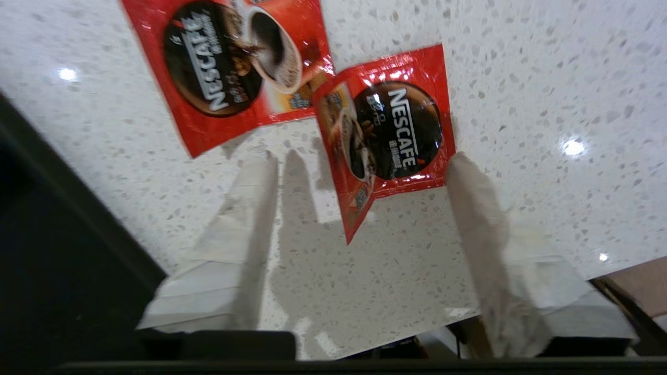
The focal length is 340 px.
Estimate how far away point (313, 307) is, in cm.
18.7
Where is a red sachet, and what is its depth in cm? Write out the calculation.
Location: (383, 102)
Opposite edges: (329, 159), (451, 130)
Size in the image = √((451 - 329)² + (159 - 130)²) = 125 px
Real size ≈ 5.2 cm
Distance from the camera = focal length · real size / size in the image = 340 · 5.2 / 125 = 14.1 cm
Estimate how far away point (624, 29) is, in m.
0.116
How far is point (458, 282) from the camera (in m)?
0.169
